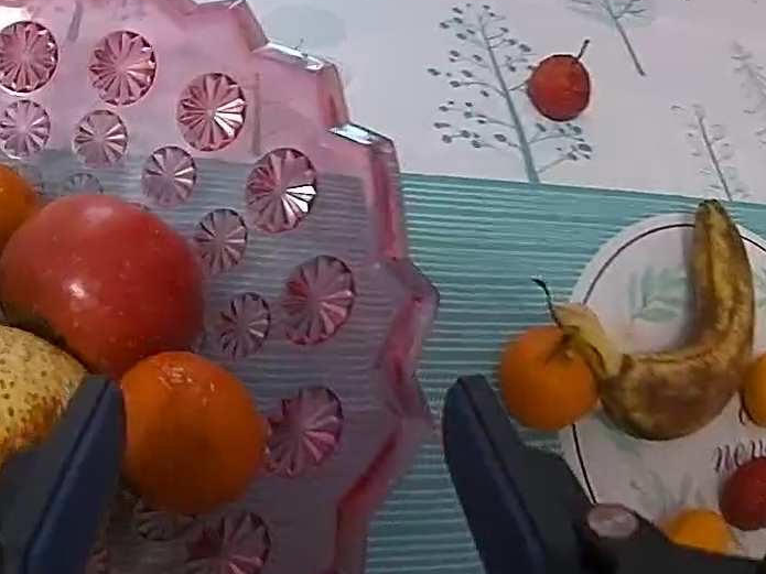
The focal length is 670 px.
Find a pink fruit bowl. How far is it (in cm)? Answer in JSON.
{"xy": [326, 117], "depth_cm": 22.1}
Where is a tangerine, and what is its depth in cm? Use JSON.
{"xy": [547, 376], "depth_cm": 21.6}
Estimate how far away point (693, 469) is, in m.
0.23
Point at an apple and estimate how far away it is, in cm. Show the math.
Location: (100, 282)
Endpoints: (18, 228), (198, 339)
Size in the image = sqrt((198 - 18)^2 + (339 - 228)^2) = 211 px
Physical size ≈ 6.4 cm
Depth = focal length * physical size / size in the image = 670 * 6.4 / 211 = 20.3 cm
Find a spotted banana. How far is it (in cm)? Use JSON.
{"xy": [701, 337], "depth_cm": 23.3}
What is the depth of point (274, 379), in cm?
20.4
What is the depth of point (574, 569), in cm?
7.0
